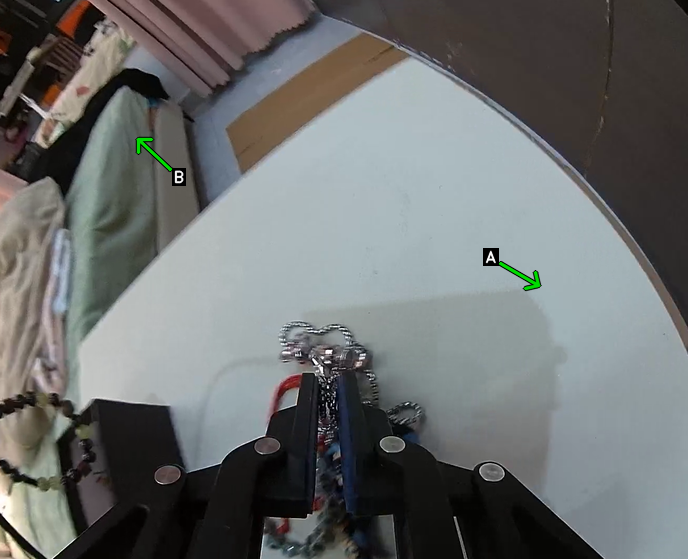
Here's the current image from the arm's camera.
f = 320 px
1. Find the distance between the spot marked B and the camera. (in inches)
Approximately 28.3 inches.
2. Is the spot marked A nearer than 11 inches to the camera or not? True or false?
True.
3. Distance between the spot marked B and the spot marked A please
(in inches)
Straight line: 38.5 inches.
